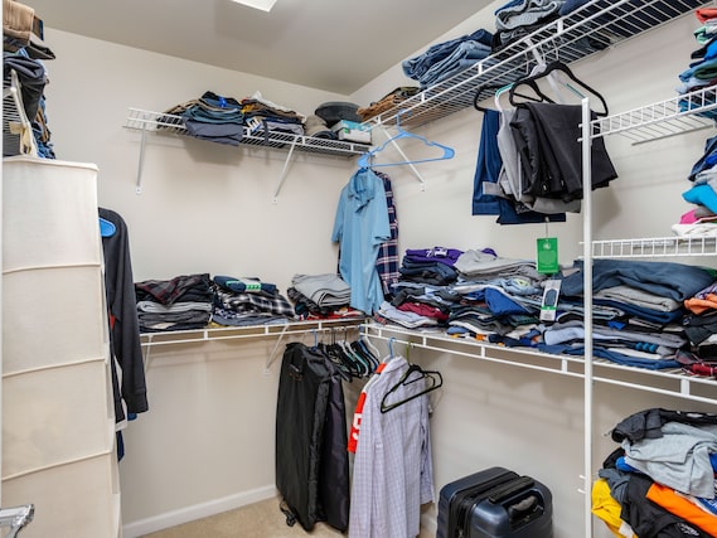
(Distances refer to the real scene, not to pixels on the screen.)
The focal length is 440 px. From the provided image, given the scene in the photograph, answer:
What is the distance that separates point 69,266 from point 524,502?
1658mm

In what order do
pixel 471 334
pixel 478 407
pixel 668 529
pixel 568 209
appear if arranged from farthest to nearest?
pixel 478 407 → pixel 471 334 → pixel 568 209 → pixel 668 529

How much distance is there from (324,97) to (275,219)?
3.01 feet

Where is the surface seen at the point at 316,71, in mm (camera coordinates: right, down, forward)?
(-249, -1180, 2598)

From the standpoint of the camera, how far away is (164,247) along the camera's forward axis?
92.2 inches

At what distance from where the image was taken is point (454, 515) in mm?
1584

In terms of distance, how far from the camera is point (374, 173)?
2509 millimetres

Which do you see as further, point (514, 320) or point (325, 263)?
point (325, 263)

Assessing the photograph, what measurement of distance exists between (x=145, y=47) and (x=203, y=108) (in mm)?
552

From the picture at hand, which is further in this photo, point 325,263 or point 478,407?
point 325,263

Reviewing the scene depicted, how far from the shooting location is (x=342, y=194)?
2737 millimetres

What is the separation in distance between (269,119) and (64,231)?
1.38 meters

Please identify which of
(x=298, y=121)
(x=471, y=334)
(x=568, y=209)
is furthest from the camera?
(x=298, y=121)

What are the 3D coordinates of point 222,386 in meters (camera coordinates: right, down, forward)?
(-0.78, 0.67, 2.48)

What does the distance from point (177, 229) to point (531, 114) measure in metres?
1.86

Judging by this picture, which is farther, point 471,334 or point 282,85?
point 282,85

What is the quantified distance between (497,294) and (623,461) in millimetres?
627

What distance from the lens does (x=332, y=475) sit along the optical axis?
2.17 m

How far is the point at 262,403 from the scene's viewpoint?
260 cm

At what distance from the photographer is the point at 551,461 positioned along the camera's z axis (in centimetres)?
172

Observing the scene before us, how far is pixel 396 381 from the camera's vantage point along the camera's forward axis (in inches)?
82.7

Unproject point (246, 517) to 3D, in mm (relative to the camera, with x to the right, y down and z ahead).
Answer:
(-621, 1371, 2397)

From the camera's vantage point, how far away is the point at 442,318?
1.90 m
